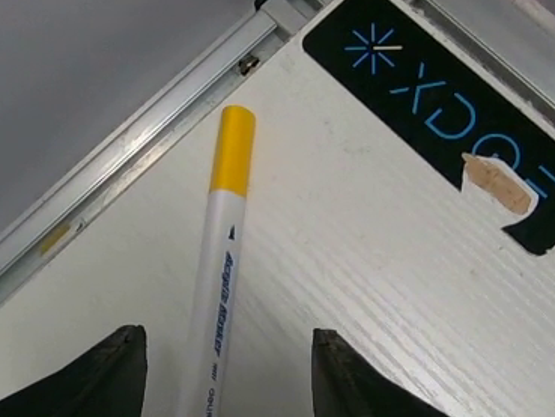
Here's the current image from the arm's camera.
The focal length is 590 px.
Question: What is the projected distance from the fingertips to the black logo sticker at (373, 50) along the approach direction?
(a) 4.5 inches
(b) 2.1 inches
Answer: a

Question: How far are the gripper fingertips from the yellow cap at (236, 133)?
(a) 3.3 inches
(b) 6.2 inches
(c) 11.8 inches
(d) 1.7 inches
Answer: a

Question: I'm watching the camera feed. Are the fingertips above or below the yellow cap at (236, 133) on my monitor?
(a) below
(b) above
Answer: a

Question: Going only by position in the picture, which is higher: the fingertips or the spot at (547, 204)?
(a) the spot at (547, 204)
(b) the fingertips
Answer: a

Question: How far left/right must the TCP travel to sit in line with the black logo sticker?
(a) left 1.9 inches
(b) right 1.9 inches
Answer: b

